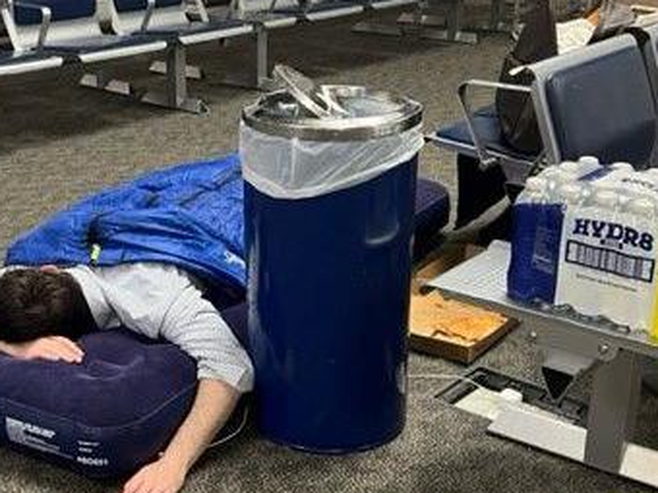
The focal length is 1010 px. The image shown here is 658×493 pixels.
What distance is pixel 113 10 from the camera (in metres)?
4.98

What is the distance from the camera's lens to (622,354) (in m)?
1.98

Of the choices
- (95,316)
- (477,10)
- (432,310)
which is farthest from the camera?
(477,10)

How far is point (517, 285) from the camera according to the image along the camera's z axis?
1.88 meters

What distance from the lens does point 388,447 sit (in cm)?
220

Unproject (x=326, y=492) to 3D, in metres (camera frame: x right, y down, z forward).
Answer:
(-0.01, 0.49, 2.04)

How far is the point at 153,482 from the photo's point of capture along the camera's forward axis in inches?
77.4

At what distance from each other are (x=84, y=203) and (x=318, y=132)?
0.92 metres

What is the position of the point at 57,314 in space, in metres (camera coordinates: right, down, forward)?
(-0.58, 0.15, 2.11)

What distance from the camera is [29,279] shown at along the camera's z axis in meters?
2.10

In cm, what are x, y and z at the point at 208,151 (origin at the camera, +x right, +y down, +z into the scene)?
(-53, -41, 436)

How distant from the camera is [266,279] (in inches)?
79.8

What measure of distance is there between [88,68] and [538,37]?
3.36 meters

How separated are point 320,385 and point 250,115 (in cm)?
57

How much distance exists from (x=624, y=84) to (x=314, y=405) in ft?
3.50

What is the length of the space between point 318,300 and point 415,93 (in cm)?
376

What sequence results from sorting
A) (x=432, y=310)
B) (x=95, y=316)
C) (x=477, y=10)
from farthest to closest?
(x=477, y=10) > (x=432, y=310) > (x=95, y=316)

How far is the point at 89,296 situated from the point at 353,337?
0.59m

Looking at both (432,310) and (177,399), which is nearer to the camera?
(177,399)

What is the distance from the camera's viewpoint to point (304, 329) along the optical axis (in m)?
2.04

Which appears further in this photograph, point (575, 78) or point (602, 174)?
point (575, 78)

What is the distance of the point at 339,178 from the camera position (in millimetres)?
1916

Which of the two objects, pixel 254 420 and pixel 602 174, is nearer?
pixel 602 174
